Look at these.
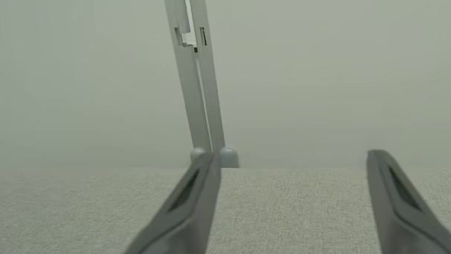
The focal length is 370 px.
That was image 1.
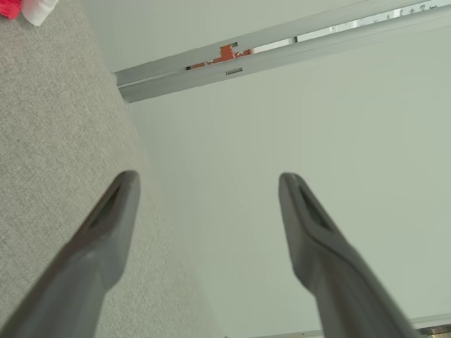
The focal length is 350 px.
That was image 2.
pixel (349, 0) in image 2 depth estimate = 65 cm
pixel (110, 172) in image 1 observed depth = 52 cm
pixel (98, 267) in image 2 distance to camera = 7 cm
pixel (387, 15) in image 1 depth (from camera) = 65 cm
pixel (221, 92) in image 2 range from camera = 75 cm
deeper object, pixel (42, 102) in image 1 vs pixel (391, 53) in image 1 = pixel (42, 102) in image 1
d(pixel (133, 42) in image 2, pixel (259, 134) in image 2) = 34 cm
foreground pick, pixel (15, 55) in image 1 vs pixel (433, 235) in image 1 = pixel (433, 235) in image 1
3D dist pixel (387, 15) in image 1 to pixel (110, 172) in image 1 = 54 cm
